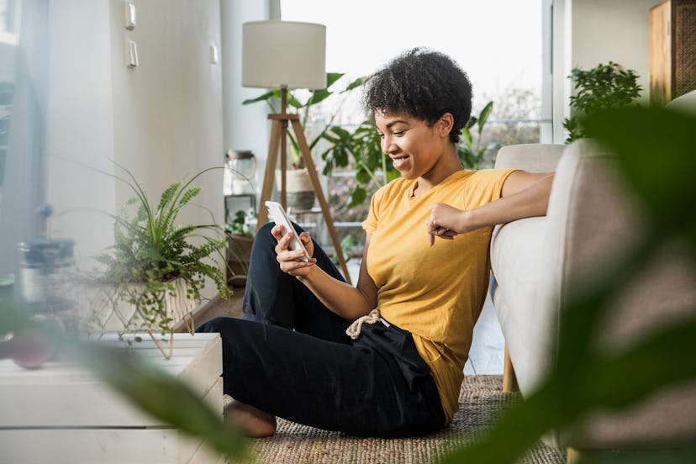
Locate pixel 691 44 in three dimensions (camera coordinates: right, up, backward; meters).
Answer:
(2.12, 1.16, -5.36)

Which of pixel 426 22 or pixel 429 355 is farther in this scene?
pixel 426 22

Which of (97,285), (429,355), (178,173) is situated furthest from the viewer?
(178,173)

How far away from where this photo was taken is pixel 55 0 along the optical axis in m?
2.77

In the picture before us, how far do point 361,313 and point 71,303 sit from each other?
1135mm

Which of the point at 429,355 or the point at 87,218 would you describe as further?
the point at 87,218

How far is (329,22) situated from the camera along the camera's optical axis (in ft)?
20.3

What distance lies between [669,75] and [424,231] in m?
3.78

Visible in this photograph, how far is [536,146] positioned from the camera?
8.11 ft

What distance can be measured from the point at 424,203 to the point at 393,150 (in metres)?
0.15

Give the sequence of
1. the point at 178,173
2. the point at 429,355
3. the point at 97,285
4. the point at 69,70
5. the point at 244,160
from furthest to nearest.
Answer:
the point at 244,160 > the point at 178,173 > the point at 69,70 > the point at 429,355 > the point at 97,285

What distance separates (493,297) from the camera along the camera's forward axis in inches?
84.3

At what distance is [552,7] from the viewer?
20.4ft

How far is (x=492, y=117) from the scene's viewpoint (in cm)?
628

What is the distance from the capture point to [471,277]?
1957 millimetres

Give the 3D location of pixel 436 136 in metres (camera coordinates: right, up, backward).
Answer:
(0.21, 0.22, -2.04)

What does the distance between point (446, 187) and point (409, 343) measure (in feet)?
1.24

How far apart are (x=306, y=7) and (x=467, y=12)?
3.78 ft

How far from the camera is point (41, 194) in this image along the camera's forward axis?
2.71 metres

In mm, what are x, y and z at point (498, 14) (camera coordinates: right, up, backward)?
(1077, 1551, -6195)

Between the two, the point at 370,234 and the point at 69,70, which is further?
the point at 69,70

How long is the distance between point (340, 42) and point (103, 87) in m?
3.54

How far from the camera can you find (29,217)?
2.59m
